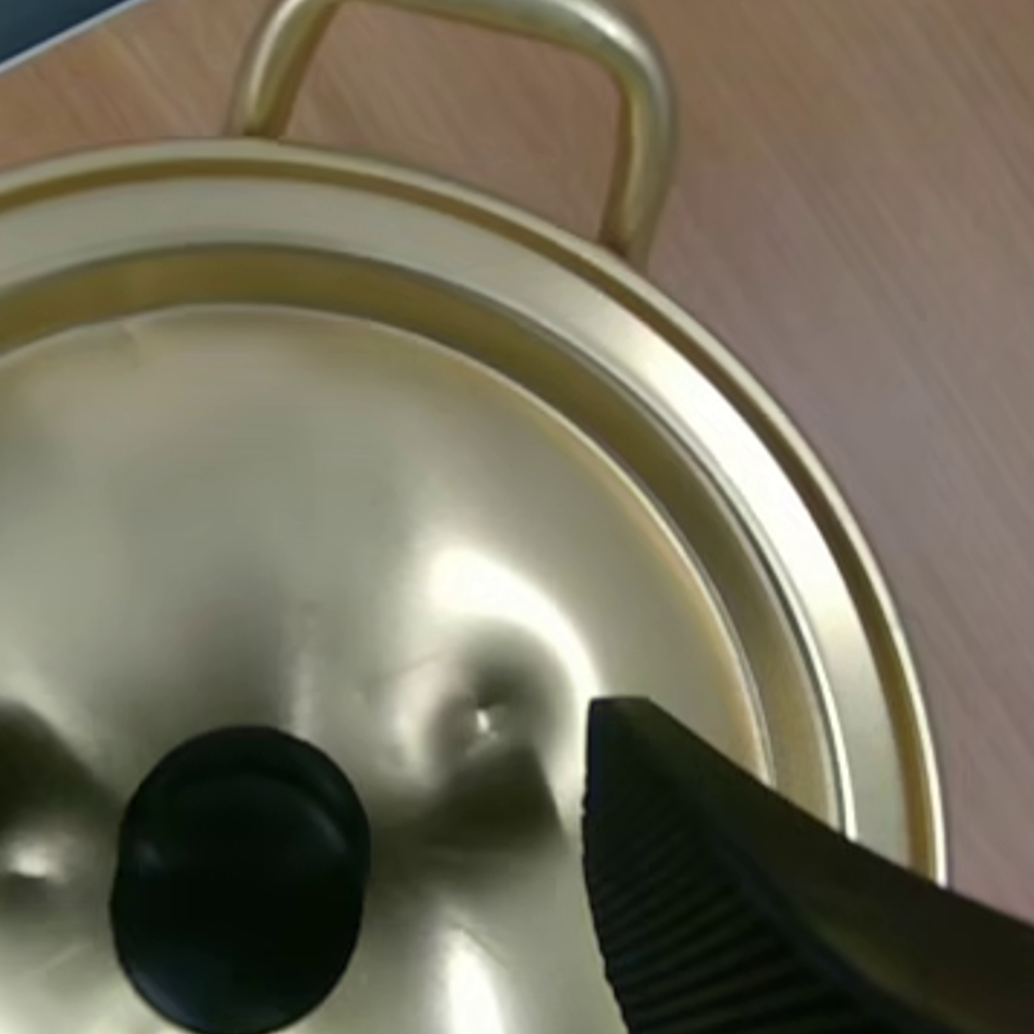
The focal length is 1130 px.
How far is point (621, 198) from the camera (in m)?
0.14
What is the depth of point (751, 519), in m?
0.14
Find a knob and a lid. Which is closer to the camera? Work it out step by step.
Knob: at (241, 881), depth ≈ 11.4 cm
Lid: at (314, 488), depth ≈ 14.2 cm
Comparison: 11.4 < 14.2
Closer to the camera: knob
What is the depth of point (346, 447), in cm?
14.3
